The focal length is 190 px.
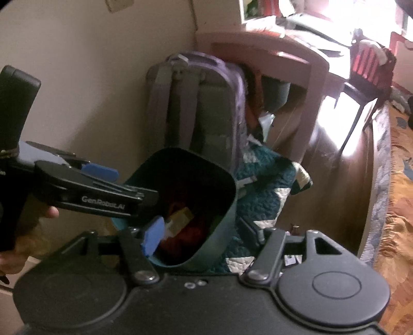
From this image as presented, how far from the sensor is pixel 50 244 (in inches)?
18.63

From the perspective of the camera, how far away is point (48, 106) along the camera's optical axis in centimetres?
34.4

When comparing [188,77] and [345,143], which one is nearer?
[188,77]

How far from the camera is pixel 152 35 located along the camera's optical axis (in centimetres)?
46.4

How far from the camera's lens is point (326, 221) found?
872mm

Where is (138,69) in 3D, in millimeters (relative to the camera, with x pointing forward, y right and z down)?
(502, -193, -332)

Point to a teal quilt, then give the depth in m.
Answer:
[265, 193], 0.632 m

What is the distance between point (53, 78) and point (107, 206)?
0.433 meters

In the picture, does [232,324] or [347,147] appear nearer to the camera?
[232,324]

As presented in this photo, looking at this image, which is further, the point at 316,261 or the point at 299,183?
the point at 299,183

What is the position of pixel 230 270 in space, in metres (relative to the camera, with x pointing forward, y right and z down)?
(0.518, 0.085, 0.271)

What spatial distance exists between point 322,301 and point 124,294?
0.193 ft

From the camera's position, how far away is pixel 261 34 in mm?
450

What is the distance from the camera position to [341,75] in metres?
0.409

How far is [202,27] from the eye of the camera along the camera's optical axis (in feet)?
1.812

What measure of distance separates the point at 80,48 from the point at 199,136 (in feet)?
1.365

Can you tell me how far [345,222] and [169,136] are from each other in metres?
1.006

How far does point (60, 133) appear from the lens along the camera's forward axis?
16.10 inches
